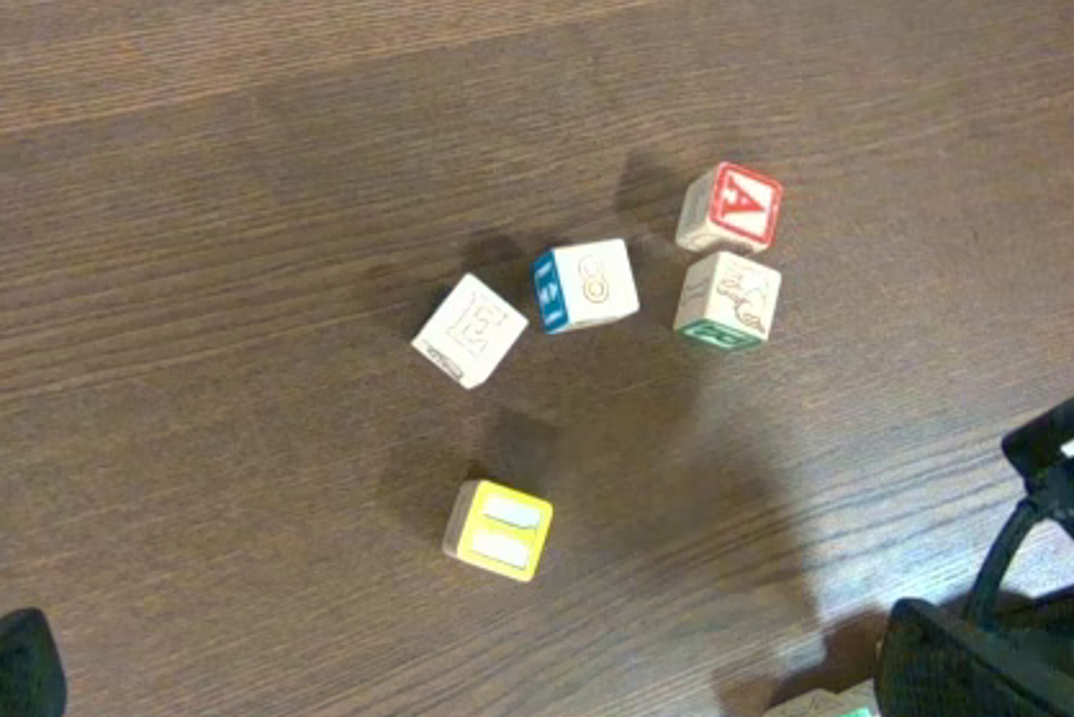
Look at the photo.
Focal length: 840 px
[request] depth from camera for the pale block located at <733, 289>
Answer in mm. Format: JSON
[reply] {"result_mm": 344}
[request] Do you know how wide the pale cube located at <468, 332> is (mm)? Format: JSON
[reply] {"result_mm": 30}
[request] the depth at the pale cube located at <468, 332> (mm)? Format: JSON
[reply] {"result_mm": 316}
